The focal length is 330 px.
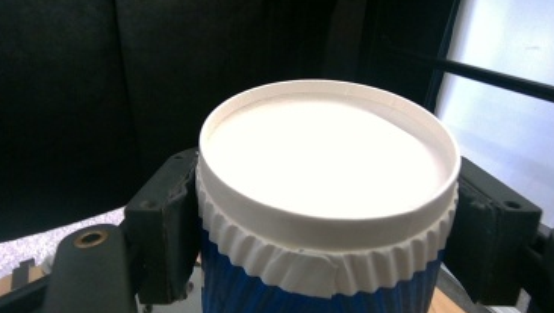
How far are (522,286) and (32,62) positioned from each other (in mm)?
1234

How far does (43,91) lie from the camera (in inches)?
40.34

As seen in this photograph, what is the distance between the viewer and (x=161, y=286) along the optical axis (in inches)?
2.92

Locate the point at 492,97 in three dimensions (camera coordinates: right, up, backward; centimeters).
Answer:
(101.5, 27.8, -150.6)

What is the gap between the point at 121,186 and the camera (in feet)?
4.309

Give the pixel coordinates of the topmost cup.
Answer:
(321, 195)

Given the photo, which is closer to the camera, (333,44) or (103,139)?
(103,139)

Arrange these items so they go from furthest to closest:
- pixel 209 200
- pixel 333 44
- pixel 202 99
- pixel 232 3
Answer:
pixel 333 44 > pixel 202 99 > pixel 232 3 > pixel 209 200

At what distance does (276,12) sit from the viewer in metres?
1.264

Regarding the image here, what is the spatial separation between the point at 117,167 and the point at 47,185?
0.741 ft

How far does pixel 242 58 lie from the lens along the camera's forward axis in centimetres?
129.7

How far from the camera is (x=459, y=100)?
164.2cm

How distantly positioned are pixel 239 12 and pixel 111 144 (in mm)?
676

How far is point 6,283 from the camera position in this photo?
0.499 m

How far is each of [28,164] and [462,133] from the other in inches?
73.92

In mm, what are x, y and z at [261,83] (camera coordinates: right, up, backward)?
(-66, 308, -1391)

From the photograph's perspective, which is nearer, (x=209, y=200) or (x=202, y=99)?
(x=209, y=200)

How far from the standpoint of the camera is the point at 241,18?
1216 mm
